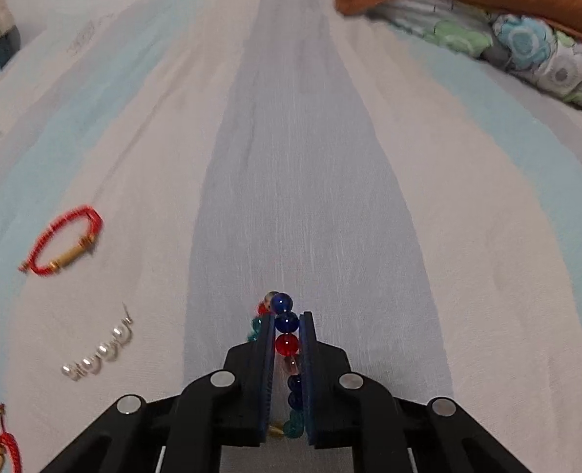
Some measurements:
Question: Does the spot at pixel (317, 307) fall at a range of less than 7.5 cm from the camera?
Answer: No.

